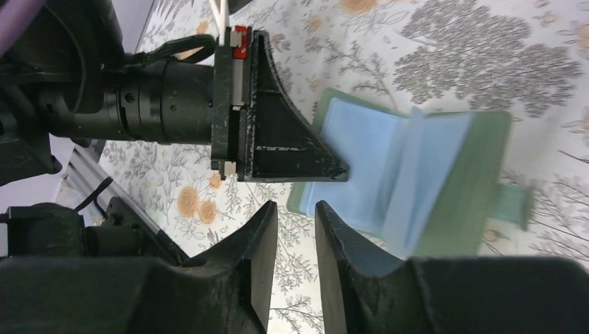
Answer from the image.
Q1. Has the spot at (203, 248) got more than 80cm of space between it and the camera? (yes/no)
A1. no

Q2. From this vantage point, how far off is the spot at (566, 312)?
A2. around 3.0cm

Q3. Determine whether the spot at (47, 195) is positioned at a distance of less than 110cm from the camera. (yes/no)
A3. yes

